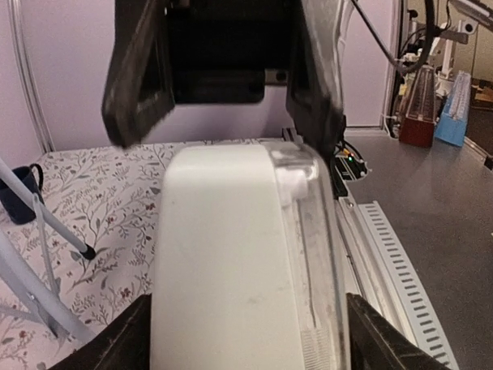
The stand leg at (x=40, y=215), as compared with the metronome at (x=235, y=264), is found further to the left in the image.
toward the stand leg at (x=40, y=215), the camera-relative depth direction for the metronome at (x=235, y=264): farther
